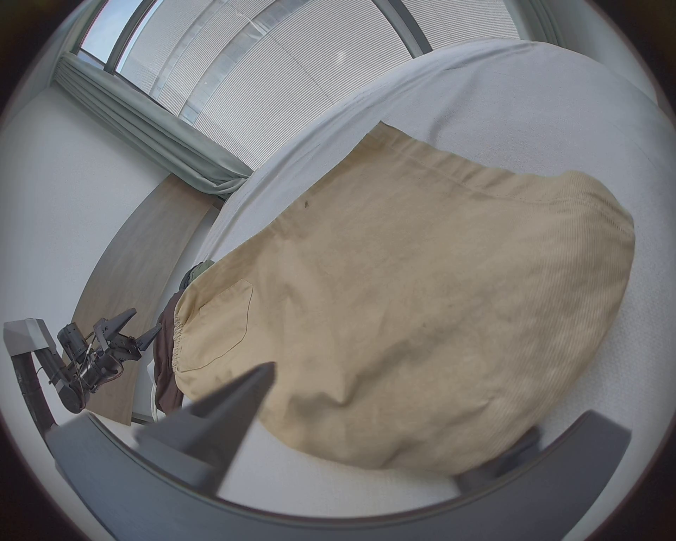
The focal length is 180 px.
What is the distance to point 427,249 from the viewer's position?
0.111m

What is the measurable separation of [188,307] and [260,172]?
81.4cm

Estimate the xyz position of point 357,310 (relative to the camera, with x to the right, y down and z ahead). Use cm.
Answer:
(1.4, 2.7, 12.4)

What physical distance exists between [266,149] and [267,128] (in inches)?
5.96

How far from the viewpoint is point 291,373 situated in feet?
0.421

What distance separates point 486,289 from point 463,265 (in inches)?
0.77

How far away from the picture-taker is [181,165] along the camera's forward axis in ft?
2.789

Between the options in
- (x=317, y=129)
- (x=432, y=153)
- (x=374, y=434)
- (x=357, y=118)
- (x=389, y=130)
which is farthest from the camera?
(x=317, y=129)

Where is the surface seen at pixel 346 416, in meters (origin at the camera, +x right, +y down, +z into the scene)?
(0.005, 0.087, 0.092)

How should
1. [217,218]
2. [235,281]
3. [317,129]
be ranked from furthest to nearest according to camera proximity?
[217,218] > [317,129] > [235,281]

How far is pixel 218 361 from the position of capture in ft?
0.597

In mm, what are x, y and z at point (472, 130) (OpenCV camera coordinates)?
(132, -138, 125)

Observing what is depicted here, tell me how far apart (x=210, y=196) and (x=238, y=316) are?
4.386ft

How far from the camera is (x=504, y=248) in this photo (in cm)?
7.9

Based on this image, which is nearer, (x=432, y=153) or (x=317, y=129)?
(x=432, y=153)

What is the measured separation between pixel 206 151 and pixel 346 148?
118.1cm

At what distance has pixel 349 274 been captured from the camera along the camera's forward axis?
0.145 metres

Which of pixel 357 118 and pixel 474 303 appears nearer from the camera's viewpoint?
pixel 474 303

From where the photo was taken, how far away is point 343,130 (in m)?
0.345

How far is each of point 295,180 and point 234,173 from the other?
1.054 m

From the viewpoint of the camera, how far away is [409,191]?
0.142 meters

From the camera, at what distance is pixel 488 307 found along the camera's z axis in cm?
7.4
